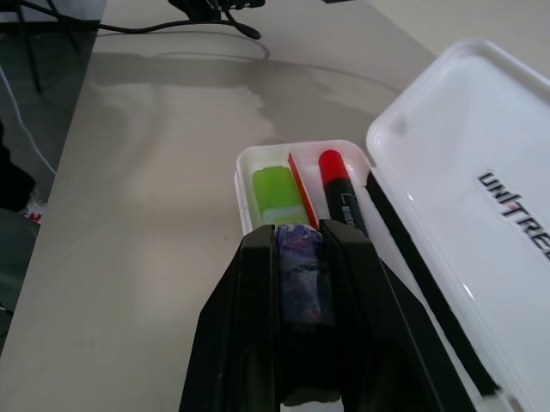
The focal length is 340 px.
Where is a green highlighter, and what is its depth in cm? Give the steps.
Pixel: (276, 189)
Opposite edges: (258, 203), (298, 193)
Size in pixels = sqrt((298 - 258)^2 + (203 - 193)^2) = 41 px
Physical size: about 2.5 cm
Depth = focal length * physical size / size in pixels = 340 * 2.5 / 41 = 20.7 cm
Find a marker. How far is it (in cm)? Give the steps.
Pixel: (345, 210)
Opposite edges: (327, 199), (353, 191)
Size in pixels = sqrt((353 - 327)^2 + (199 - 191)^2) = 27 px
Physical size: about 1.6 cm
Depth = focal length * physical size / size in pixels = 340 * 1.6 / 27 = 20.1 cm
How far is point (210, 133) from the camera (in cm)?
27.1
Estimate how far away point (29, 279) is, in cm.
17.6
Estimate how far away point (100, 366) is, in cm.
15.1
